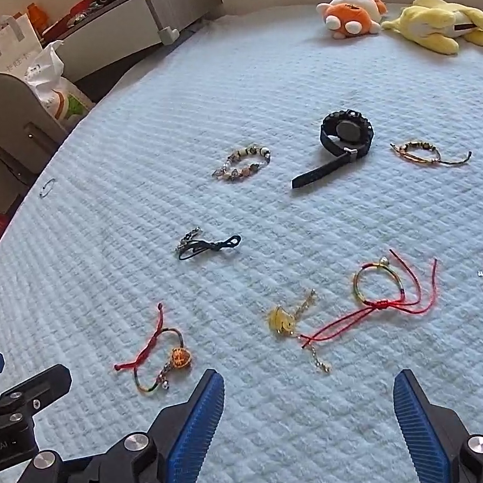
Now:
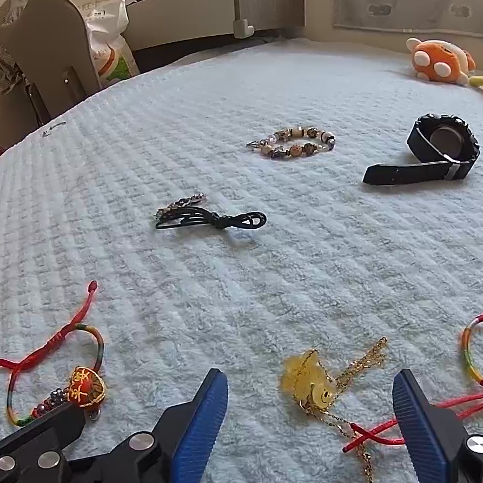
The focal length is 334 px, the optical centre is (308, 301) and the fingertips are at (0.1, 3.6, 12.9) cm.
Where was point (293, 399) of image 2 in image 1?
[276, 330]
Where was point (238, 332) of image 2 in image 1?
[244, 306]
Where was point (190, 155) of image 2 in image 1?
[176, 194]
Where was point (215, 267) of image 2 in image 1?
[222, 275]
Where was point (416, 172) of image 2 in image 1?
[326, 168]
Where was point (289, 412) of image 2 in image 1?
[276, 337]
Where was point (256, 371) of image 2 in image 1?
[257, 322]
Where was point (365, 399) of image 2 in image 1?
[309, 322]
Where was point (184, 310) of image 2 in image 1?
[215, 303]
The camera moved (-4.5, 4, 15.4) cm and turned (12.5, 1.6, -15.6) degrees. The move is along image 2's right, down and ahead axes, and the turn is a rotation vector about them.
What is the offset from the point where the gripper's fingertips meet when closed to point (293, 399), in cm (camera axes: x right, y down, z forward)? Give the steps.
Same point in image 1: (276, 330)
Lens distortion: small
Corrected for the turn = (276, 330) rotated by (-12.5, -1.6, 15.6) degrees = (248, 394)
Disparity in x = 248 − 293 = -45 px
Pixels from centre = 248 − 308 = -60 px
Depth = (focal length × move right − pixels from centre × move ahead) ÷ disparity = (334 × (-4.5) − (-60) × 15.4) ÷ (-45) = (-1503 − (-924)) ÷ (-45) = -579 ÷ (-45) = 12.9 cm
Right of the camera = (x − centre x) × depth ÷ focal length = (293 − 308) × 12.9 ÷ 334 = -0.6 cm
Down from the camera = (y − centre y) × depth ÷ focal length = (399 − 301) × 12.9 ÷ 334 = 3.8 cm
Offset = (right, down, depth) − fingertips = (-0.6, 3.8, 12.9) − (0.1, 3.6, 12.9) = (-0.7, 0.2, 0.0) cm
Between the fingers? yes
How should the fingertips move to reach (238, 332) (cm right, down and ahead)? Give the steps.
Same point in image 1: (244, 306)
Lens distortion: small
Corrected for the turn = (244, 306) rotated by (-12.5, -1.6, 15.6) degrees = (224, 360)
Disparity in y = 360 − 332 = 28 px
Pixels from centre = 360 − 301 = 59 px
Depth = (focal length × move down − pixels from centre × move ahead) ÷ disparity = (334 × 4 − 59 × 15.4) ÷ 28 = (1336 − 908.6) ÷ 28 = 427.4 ÷ 28 = 15.3 cm
Right of the camera = (x − centre x) × depth ÷ focal length = (238 − 308) × 15.3 ÷ 334 = -3.2 cm
Down from the camera = (y − centre y) × depth ÷ focal length = (332 − 301) × 15.3 ÷ 334 = 1.4 cm
Offset = (right, down, depth) − fingertips = (-3.2, 1.4, 15.3) − (0.1, 3.6, 12.9) = (-3.3, -2.2, 2.4) cm
Between the fingers? no
